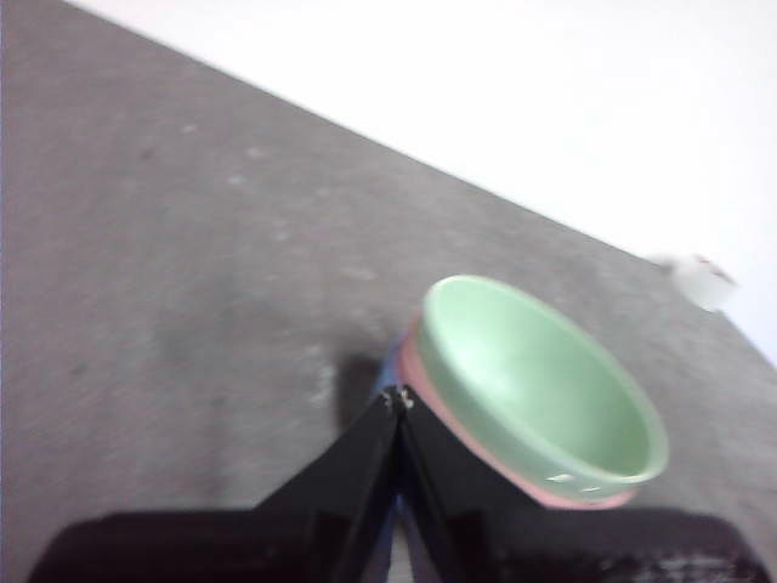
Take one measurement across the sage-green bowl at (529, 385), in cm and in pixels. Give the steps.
Real size ≈ 13.6 cm
Edges: (429, 290), (635, 485)
Apparent size = √((635 − 429)² + (485 − 290)²) = 284 px
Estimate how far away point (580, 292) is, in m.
0.782
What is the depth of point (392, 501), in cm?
11.7
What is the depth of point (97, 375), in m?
0.293
